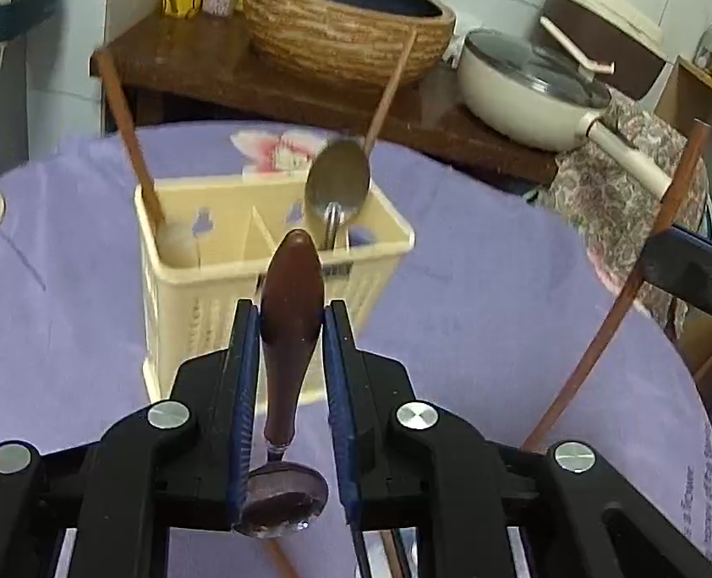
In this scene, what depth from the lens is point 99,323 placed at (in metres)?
0.362

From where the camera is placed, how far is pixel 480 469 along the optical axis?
0.253ft

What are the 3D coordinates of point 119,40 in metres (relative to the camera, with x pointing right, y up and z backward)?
(-0.400, 0.413, -0.744)

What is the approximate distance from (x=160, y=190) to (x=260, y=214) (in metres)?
0.066

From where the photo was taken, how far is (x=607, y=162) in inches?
31.89

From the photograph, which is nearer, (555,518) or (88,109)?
(555,518)

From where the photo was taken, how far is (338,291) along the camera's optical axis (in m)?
0.287

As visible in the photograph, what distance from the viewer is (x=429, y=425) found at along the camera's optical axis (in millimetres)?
86

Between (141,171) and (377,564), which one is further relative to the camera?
(377,564)

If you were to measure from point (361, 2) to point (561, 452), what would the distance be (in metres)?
1.079

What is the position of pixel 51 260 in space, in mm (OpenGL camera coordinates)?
(-253, 15, -382)

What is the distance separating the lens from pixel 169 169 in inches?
19.98

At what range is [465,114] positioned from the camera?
0.857 metres

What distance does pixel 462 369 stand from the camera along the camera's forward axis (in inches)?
17.25

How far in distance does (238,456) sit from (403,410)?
29mm

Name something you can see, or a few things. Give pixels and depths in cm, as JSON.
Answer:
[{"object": "dark wooden handle", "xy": [291, 304], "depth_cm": 11.6}, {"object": "chopstick", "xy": [395, 84], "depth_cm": 30.9}, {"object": "metal spoon", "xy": [337, 177], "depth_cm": 29.9}, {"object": "wooden-handled utensil", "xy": [154, 186], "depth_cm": 25.6}, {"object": "cream utensil basket", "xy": [205, 313], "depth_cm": 24.9}, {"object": "basin", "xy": [348, 21], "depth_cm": 68.2}]

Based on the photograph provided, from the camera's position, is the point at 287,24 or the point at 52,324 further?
the point at 287,24

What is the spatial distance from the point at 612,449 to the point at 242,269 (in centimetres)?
35.8
